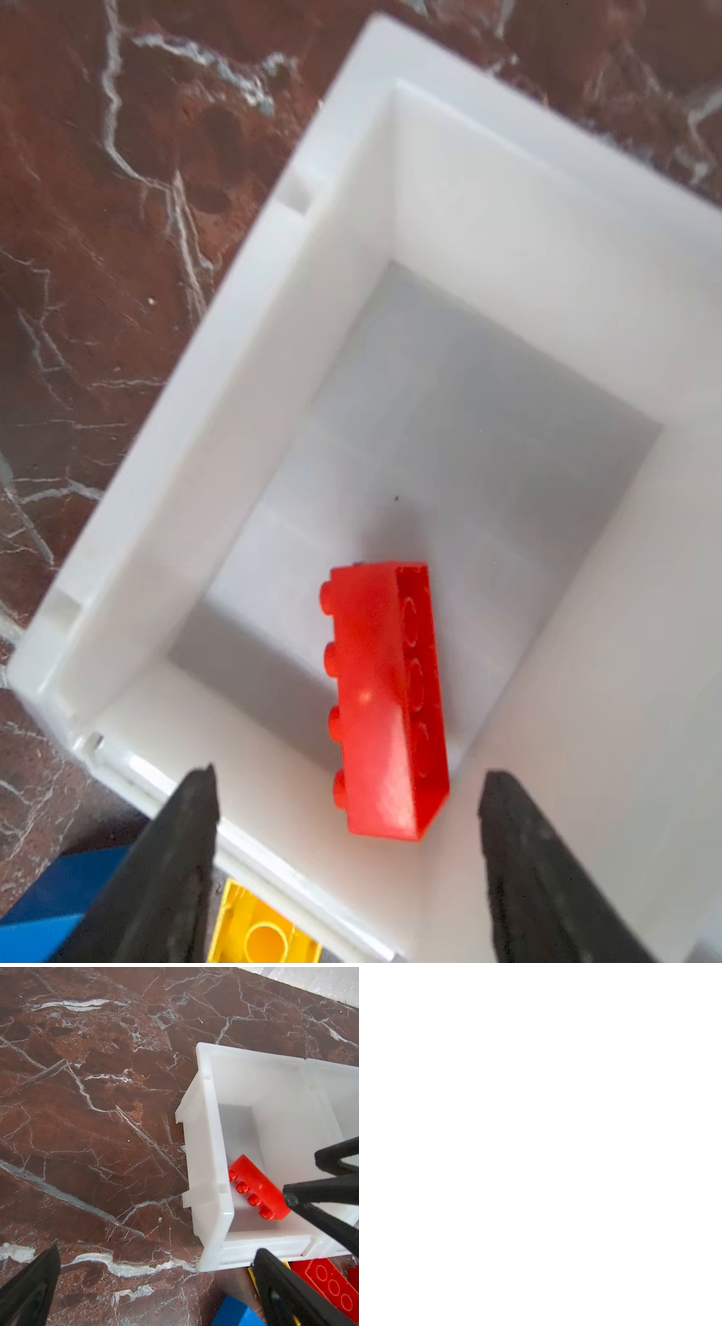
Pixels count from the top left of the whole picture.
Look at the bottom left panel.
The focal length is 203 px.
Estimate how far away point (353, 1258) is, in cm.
23.8
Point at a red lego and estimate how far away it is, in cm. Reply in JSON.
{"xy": [257, 1187], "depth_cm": 19.6}
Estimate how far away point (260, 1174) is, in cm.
20.0
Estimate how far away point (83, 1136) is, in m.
0.213
